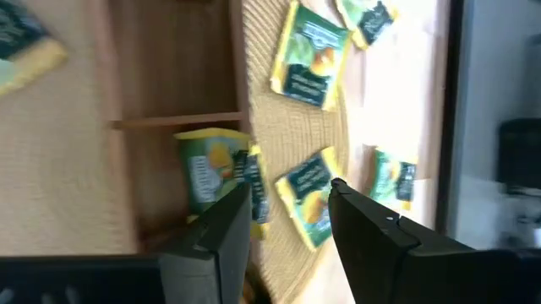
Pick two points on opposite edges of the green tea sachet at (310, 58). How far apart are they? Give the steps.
Actual size ≈ 7.2 cm
Endpoints: (300, 100), (321, 17)
Apparent size = sqrt((321 - 300)^2 + (100 - 17)^2) = 86 px
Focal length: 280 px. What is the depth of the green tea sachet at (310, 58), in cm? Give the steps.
Depth = focal length * actual size / apparent size = 280 * 7.2 / 86 = 23.4 cm
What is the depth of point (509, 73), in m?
2.063
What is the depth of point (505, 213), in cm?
228.6
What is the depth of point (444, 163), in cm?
34.0
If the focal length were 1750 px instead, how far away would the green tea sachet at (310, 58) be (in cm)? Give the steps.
Depth = focal length * actual size / apparent size = 1750 * 7.2 / 86 = 146.5 cm
